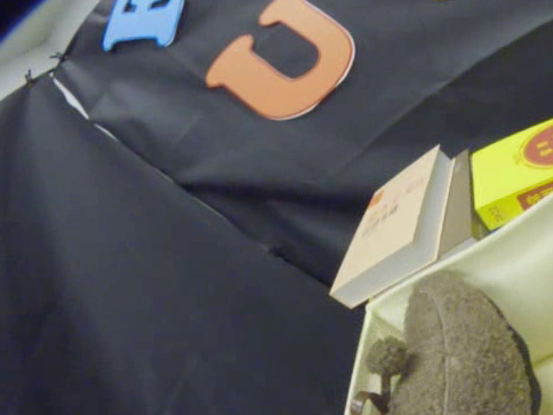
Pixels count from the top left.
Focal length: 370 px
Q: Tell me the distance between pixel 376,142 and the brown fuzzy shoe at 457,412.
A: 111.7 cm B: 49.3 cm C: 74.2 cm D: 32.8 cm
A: C
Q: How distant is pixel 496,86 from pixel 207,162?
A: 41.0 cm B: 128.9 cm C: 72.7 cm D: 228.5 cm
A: C
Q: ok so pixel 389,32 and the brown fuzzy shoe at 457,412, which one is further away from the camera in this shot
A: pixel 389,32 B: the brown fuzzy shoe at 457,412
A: A
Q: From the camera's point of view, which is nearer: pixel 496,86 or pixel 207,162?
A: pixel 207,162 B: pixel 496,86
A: B
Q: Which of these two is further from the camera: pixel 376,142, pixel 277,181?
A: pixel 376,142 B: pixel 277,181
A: B
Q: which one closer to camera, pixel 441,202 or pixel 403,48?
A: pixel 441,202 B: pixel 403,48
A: A
